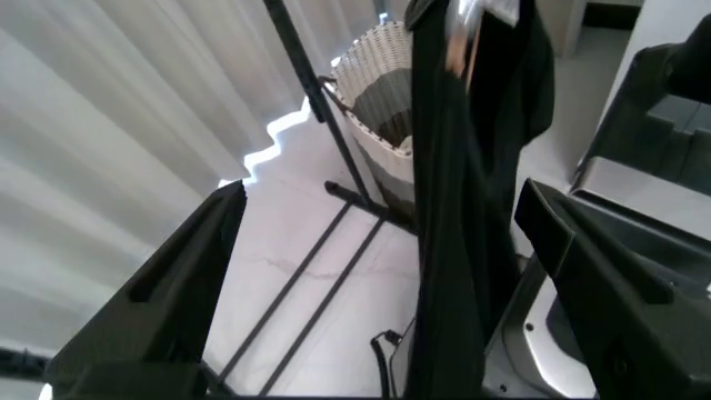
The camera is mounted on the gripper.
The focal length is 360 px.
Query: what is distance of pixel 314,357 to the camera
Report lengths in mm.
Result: Around 1012 millimeters
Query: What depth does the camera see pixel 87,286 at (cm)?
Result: Around 117.5 centimeters
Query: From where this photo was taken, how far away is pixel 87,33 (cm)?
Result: Around 91.8 centimeters
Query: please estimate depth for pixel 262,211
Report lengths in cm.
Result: Around 134.1 centimeters
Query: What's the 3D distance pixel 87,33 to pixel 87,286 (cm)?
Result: Around 77.6 centimeters
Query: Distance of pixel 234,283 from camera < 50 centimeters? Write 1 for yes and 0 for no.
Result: 0
